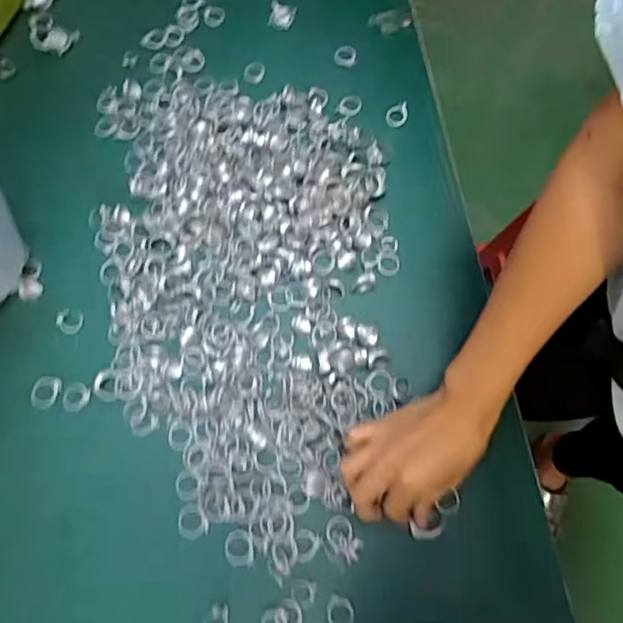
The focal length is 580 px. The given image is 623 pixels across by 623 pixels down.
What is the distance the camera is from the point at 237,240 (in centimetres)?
57.1

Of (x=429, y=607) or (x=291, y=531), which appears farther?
(x=429, y=607)

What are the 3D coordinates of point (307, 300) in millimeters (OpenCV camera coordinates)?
(-3, -12, 551)

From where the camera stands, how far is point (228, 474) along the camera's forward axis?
1.696ft

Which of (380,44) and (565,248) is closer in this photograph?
(565,248)

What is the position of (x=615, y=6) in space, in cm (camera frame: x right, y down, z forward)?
(15.2, -15.2, 26.8)

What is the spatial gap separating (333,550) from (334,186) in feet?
1.06

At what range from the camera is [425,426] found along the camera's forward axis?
447 mm

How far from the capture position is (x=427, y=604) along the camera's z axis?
0.75 meters

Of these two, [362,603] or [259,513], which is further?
[362,603]

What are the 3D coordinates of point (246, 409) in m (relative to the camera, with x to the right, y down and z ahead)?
(-0.057, 0.085, 0.526)

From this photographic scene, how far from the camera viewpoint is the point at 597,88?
4.374ft

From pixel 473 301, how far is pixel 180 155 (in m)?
0.35

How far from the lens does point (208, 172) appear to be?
0.59 m

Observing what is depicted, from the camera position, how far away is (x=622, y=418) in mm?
449

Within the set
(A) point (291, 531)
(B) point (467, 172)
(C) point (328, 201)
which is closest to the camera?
(A) point (291, 531)

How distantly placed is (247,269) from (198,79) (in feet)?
0.78

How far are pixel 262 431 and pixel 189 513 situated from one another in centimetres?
9.0

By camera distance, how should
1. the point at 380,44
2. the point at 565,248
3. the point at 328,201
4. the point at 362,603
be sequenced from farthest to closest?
the point at 362,603, the point at 380,44, the point at 328,201, the point at 565,248

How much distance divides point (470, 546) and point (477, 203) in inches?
30.91

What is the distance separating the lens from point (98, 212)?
1.949 feet

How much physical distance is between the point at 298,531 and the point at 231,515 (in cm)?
5.7

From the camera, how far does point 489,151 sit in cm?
132.4
